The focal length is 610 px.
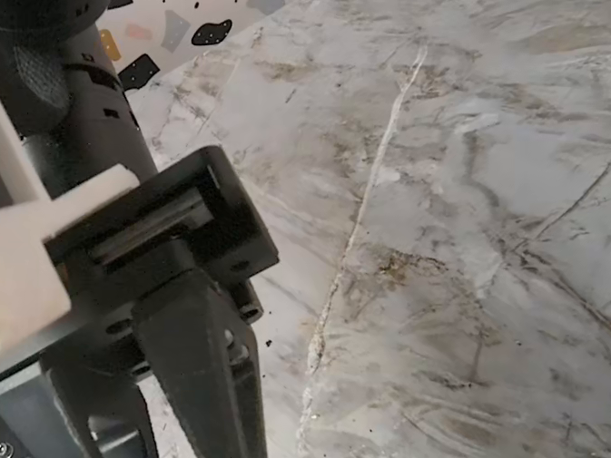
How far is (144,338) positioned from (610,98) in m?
0.444

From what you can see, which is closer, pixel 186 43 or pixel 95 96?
pixel 95 96

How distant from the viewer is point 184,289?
0.483 ft

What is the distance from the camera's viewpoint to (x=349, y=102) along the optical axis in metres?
0.563

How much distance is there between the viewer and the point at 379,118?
54.4 centimetres

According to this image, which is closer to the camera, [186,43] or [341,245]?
[341,245]

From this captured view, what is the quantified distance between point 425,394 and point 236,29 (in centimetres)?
48.8

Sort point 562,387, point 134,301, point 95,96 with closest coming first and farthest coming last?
point 134,301
point 95,96
point 562,387

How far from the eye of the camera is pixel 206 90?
0.621 meters

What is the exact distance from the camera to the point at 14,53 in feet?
0.546

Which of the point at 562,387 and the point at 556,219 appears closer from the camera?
the point at 562,387

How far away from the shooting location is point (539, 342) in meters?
0.408

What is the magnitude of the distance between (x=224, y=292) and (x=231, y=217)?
23mm

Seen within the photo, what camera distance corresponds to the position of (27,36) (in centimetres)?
16.6

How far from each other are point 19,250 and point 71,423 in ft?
0.227

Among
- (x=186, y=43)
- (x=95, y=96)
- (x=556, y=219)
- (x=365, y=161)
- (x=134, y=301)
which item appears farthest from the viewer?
(x=186, y=43)

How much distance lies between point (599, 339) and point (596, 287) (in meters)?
0.033

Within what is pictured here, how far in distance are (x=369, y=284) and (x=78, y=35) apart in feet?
1.018

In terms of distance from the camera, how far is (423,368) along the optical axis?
41.1 cm

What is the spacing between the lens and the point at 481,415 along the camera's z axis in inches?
15.28

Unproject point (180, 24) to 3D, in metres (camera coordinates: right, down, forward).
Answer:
(-0.149, -0.220, 0.705)

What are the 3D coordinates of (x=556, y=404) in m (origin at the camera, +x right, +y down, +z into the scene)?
(0.132, 0.093, 0.386)

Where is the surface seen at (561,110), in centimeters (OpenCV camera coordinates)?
(17.0, -7.7, 50.8)
